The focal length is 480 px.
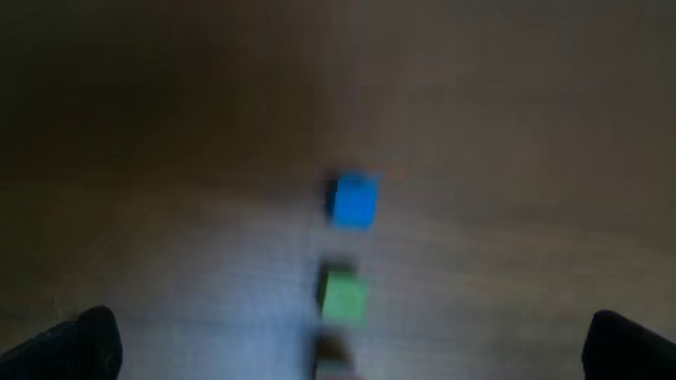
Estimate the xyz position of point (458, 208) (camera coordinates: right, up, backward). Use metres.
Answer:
(0.089, -0.013, -0.352)

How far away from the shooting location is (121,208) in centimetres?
30.6

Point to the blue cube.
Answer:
(354,201)

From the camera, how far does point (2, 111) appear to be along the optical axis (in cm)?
29.7

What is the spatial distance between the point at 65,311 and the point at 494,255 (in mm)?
287

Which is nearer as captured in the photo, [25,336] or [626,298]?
[25,336]

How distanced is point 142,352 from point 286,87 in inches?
7.62

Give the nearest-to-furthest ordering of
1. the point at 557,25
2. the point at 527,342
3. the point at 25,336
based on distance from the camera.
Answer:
the point at 25,336
the point at 527,342
the point at 557,25

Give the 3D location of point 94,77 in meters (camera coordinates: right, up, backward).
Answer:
(-0.157, 0.073, -0.309)

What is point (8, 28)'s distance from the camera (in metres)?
0.30

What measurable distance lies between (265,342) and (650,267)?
0.31m

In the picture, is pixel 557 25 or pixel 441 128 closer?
pixel 441 128

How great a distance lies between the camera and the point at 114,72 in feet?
1.02

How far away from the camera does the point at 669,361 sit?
7.2cm

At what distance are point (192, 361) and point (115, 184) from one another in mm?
121

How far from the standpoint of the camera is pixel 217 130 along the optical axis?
0.32m

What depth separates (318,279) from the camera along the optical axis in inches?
12.85

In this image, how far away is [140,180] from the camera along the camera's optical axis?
310 mm
